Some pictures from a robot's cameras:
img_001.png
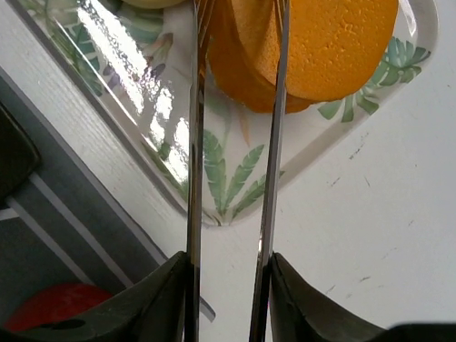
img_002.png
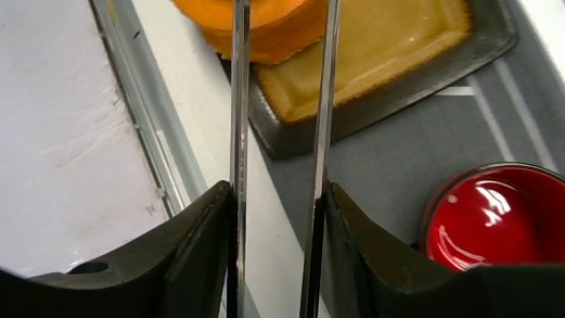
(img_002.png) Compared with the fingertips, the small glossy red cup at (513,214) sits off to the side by 153 mm to the right.
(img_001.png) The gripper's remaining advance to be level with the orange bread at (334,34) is 136 mm.
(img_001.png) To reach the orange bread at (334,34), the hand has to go right.
